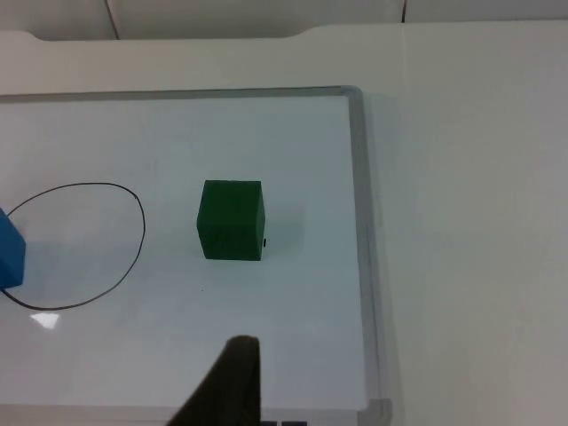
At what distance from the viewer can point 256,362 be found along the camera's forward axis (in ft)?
0.34

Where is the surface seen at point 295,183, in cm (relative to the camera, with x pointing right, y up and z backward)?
(1.1, 4.4, -52.3)

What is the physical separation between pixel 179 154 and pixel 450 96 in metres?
0.30

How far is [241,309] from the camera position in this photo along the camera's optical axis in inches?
17.17

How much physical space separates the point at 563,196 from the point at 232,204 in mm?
299

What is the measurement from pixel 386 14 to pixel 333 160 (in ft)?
0.93

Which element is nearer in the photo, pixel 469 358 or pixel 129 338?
pixel 469 358

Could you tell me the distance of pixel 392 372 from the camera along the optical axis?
39.7 centimetres

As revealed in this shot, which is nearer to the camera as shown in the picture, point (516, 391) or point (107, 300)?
point (516, 391)

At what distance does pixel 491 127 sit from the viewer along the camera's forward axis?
55.9cm

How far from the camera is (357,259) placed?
0.46m

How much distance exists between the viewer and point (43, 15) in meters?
0.75

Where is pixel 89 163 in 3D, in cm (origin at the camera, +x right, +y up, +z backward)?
(-20.0, 6.7, -56.1)

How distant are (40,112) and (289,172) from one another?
0.31 m

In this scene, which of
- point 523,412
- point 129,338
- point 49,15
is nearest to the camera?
point 523,412

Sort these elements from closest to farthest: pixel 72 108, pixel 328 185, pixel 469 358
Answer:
pixel 469 358, pixel 328 185, pixel 72 108

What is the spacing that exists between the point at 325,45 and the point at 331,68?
5.0cm

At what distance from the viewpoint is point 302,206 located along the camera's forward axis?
1.650 feet

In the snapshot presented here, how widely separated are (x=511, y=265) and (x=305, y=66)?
344 millimetres

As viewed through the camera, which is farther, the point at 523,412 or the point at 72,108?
the point at 72,108

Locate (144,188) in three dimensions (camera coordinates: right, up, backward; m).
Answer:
(-0.136, 0.039, -0.531)

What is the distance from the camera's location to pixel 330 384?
0.39m

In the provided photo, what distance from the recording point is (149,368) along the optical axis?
40.9 cm
